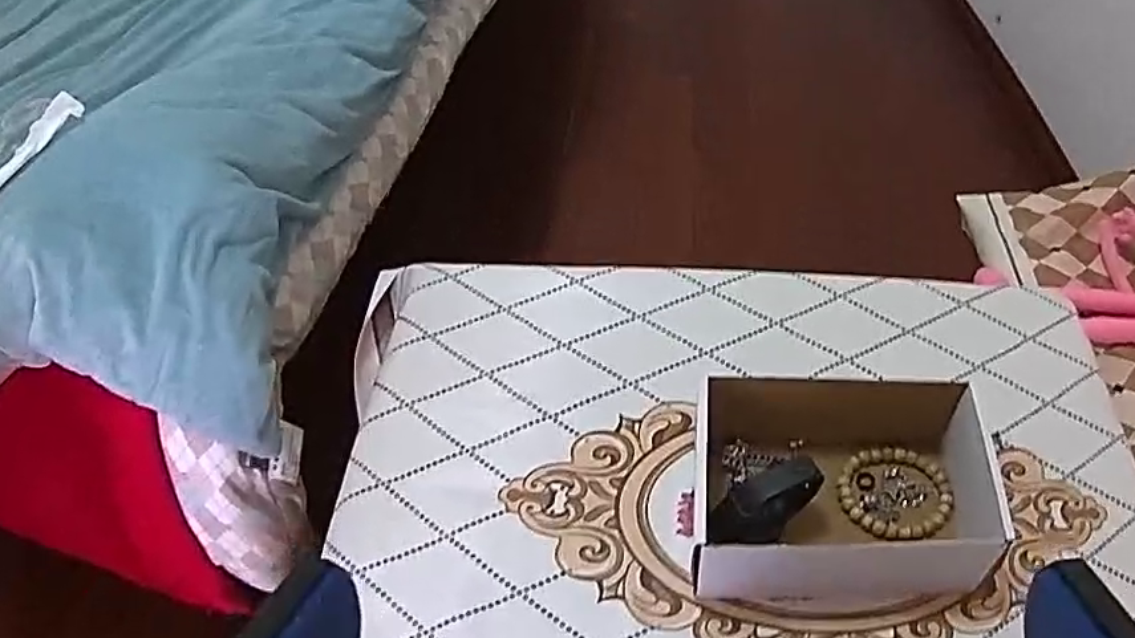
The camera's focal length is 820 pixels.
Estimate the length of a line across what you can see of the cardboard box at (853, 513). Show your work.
Physical size ≈ 14.8 cm
Endpoints: (850, 611), (858, 379)
Size in pixels = √((858 − 850)² + (611 − 379)²) = 232 px
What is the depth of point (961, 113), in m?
1.749
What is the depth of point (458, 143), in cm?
157.3
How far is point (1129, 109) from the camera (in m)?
1.232
